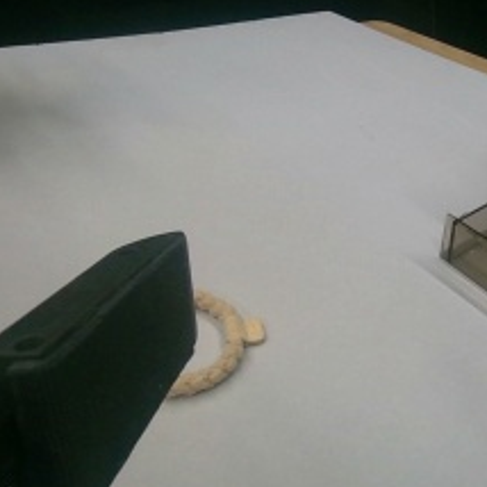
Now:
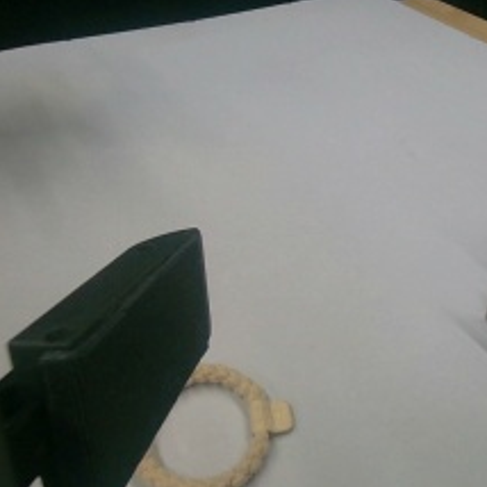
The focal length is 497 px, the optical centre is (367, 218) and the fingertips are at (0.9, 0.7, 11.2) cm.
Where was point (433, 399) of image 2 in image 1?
[392, 316]
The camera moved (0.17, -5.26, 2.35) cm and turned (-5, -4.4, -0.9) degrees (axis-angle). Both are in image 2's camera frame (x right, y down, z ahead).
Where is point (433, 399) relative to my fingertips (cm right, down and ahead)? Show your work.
Match in image 1: (392, 316)
Lens distortion: small
With the camera's turn undone = (392, 316) rotated by (5, 4.4, 0.9) degrees = (429, 273)
Shift in y = 273 - 399 = -126 px
Pixels from centre = 273 - 218 = 55 px
Depth = (focal length × move down - pixels from centre × move ahead) / shift = (497 × (-5.26) - 55 × 2.35) / (-126) = (-2614.22 - 129.25) / (-126) = -2743.47 / (-126) = 21.8 cm
Right of the camera = (x - centre x) × depth / focal length = (433 - 367) × 21.8 / 497 = 2.9 cm
Down from the camera = (y - centre y) × depth / focal length = (399 - 218) × 21.8 / 497 = 7.9 cm
Offset = (right, down, depth) - fingertips = (2.9, 7.9, 21.8) - (0.9, 0.7, 11.2) = (2.0, 7.2, 10.6) cm
Is that point where the fingertips would close? no
